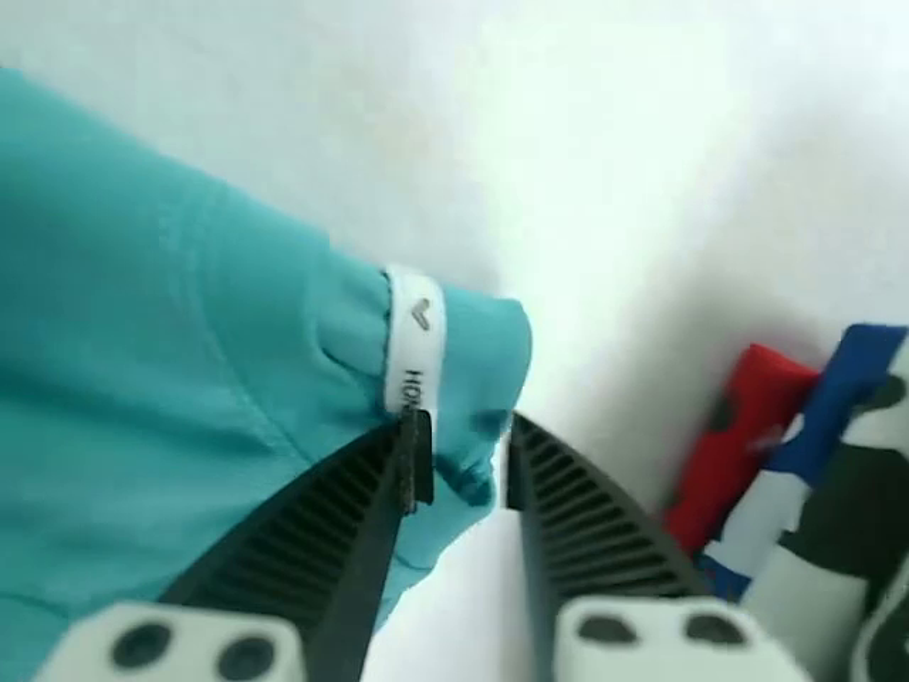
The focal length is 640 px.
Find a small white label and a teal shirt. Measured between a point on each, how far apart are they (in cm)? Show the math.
Small white label: pixel (418, 323), depth ≈ 12.0 cm
Teal shirt: pixel (193, 344), depth ≈ 12.0 cm
Offset in the image plane ≈ 4.2 cm
Depth offset = 12.0 - 12.0 = 0.0 cm
Total distance = √(offset in the image plane² + depth offset²) = √(4.2² + 0.0²) = 4.2 cm
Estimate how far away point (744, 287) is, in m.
0.130
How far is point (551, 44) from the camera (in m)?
0.116
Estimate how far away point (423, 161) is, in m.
0.122
